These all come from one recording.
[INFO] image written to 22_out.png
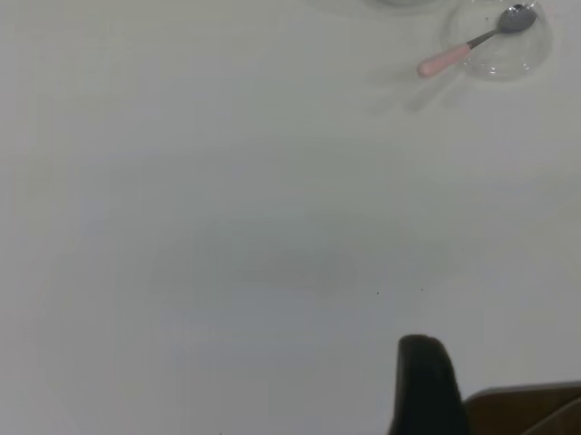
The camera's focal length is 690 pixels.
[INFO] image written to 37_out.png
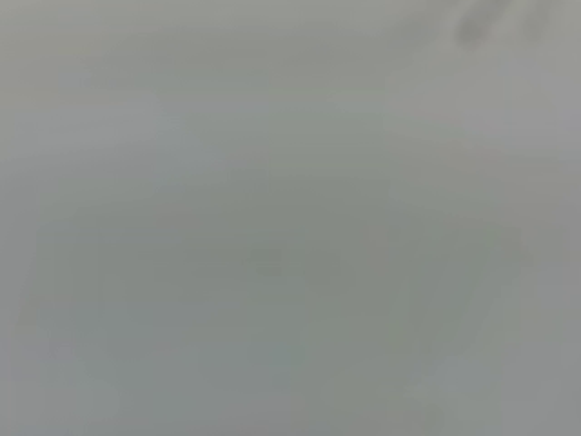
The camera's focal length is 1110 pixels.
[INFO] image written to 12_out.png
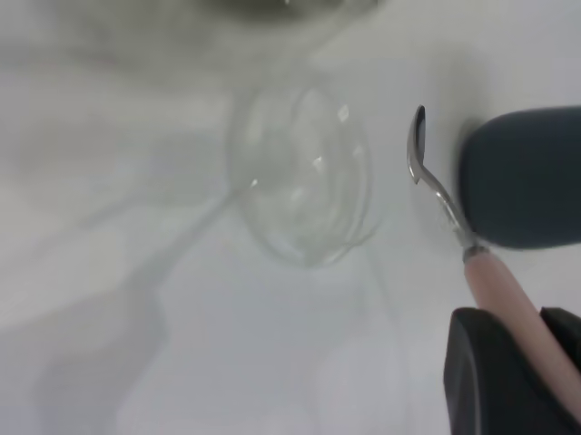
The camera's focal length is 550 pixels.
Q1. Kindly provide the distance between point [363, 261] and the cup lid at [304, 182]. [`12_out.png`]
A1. about 5.9 cm

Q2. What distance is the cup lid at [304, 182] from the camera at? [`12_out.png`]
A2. about 25.9 cm

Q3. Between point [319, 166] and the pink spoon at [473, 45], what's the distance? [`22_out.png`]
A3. about 16.9 cm

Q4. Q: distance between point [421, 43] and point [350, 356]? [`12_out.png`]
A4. about 19.7 cm

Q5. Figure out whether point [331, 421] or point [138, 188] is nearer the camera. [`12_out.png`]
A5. point [138, 188]

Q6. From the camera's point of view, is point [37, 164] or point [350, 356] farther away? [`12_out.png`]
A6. point [350, 356]

